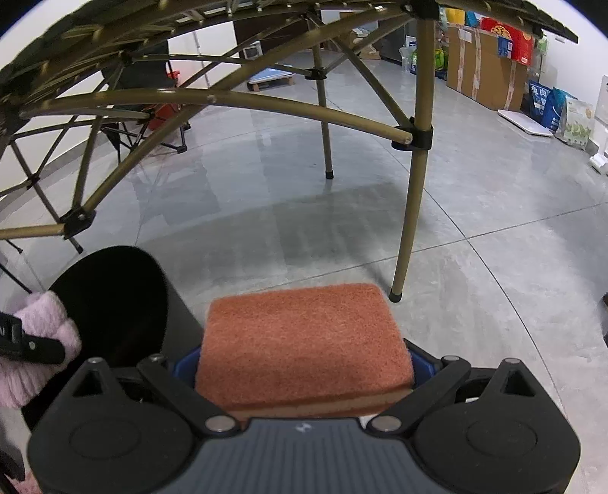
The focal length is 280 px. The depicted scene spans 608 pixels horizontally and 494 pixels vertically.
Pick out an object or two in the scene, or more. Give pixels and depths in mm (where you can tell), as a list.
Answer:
- bin (114, 296): 290 mm
- lilac cloth (49, 327)
- orange scouring sponge (304, 338): 118 mm

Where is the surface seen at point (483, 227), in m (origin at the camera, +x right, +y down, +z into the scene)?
(0.439, -0.117, 0.588)

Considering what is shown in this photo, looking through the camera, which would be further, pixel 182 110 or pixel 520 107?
pixel 520 107

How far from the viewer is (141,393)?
0.251 ft

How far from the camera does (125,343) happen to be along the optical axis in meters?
0.336

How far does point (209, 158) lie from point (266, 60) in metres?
0.845

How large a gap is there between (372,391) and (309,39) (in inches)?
9.90

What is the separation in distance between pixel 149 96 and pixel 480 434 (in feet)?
0.882

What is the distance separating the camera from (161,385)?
0.227 feet

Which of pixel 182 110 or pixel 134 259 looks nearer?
pixel 182 110

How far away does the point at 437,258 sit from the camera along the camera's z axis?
54.2 cm

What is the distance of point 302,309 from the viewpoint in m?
0.133

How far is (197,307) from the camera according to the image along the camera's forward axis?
52.3 centimetres

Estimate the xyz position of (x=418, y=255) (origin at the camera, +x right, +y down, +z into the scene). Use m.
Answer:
(0.235, -0.041, 0.553)

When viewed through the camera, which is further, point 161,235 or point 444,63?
point 444,63

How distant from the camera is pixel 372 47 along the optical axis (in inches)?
85.86

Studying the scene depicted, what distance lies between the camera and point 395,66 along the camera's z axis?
1973 mm

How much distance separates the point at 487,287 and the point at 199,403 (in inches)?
22.68
